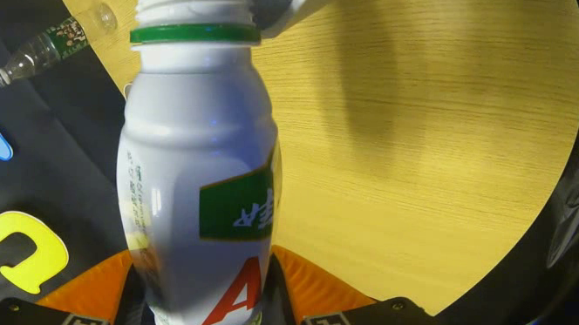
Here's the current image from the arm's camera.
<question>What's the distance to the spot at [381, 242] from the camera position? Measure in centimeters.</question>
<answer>around 38.3 cm</answer>
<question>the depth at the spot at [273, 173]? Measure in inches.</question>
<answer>around 3.6 in</answer>
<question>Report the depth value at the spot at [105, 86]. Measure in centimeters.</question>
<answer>around 62.3 cm</answer>
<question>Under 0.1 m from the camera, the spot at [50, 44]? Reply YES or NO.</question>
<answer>NO</answer>
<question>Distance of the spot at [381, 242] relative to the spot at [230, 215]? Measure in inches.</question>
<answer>around 14.2 in</answer>
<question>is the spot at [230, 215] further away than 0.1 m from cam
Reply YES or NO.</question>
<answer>NO</answer>
